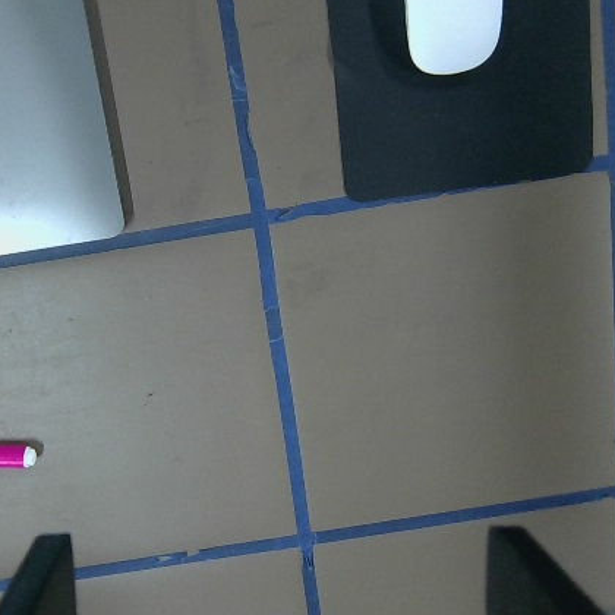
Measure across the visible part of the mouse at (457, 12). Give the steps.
Physical size ≈ 5.8 cm
Endpoints: (406, 12), (501, 12)
Size in the image = 501 - 406 = 95 px
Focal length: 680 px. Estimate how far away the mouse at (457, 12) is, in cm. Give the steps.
Distance from the camera = focal length × physical size / size in the image = 680 × 5.8 / 95 = 41.5 cm
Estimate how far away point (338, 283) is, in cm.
46.2
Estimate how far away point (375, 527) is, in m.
0.503
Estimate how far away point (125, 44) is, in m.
0.427
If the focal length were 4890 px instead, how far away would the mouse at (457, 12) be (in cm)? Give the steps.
Distance from the camera = focal length × physical size / size in the image = 4890 × 5.8 / 95 = 298.5 cm
